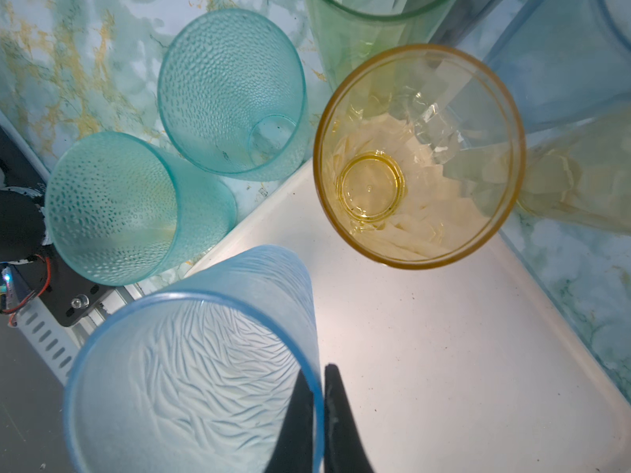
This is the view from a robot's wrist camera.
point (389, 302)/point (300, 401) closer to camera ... point (300, 401)
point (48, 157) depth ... 10.1 in
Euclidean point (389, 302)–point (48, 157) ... 14.4 in
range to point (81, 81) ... 9.9 in
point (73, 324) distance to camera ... 10.3 in
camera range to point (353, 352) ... 10.3 in
